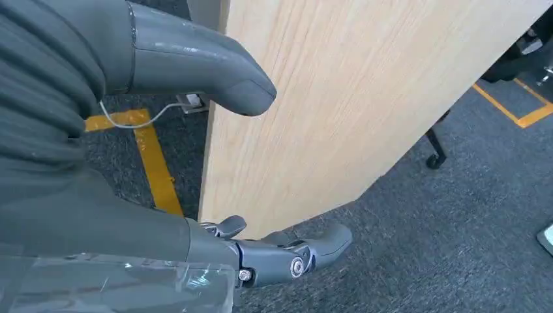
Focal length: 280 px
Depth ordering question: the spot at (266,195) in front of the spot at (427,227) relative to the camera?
yes
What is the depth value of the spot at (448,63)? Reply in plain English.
From the look of it, the spot at (448,63) is 45.2 centimeters from the camera.
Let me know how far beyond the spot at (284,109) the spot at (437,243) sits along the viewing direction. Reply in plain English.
Measured from the camera, the spot at (437,243) sits behind the spot at (284,109) by 53.2 centimeters.
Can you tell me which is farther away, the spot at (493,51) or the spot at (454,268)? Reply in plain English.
Looking at the spot at (493,51) and the spot at (454,268), the one further back is the spot at (454,268).
